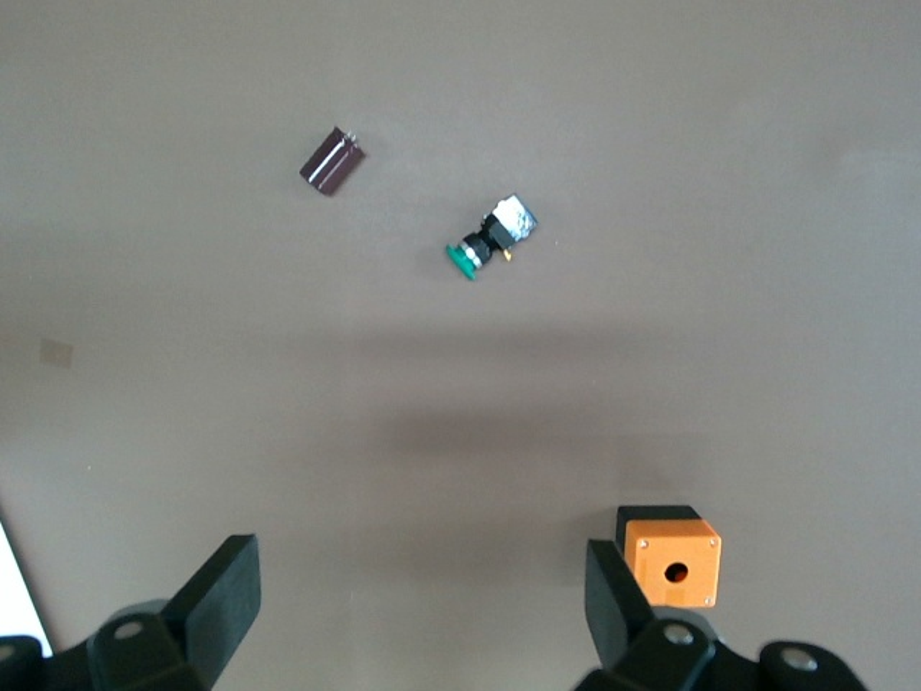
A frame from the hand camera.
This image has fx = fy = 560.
### From the camera, how far is the item @ (331, 160)? Use centimeters. Round it. Tell me briefly.
I'd estimate 47 cm.

### How wide should I open the fingers to get around the item @ (331, 160)? Use centimeters. Round it. Tell me briefly.
Probably around 3 cm.

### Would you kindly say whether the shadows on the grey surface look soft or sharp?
The shadows on the surface look soft, with blurry edges.

### Can you estimate how long the item @ (331, 160) is? Use centimeters. Round it. Tell me briefly.
close to 6 cm

### How far are the orange cube @ (669, 554) and the item @ (331, 160) from each other? Use centimeters. Round it. Tell me briefly.
Approximately 46 cm.

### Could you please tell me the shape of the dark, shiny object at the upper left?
It's a cylinder.

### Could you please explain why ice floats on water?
Ice floats because water expands as it freezes, making it less dense than liquid water.

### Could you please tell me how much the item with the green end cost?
Sorry, the photo can't show that.

